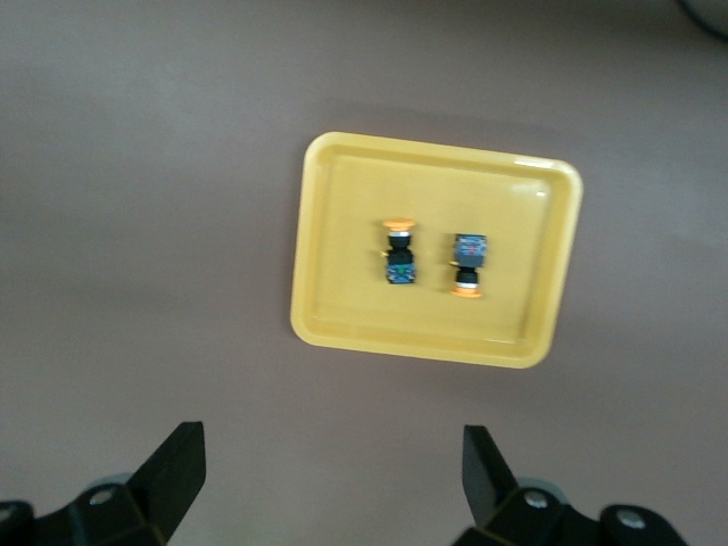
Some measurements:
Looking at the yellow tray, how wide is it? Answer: Somewhere near 33.9 centimeters.
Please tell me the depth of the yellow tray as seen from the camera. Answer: Estimated at 57.4 centimeters.
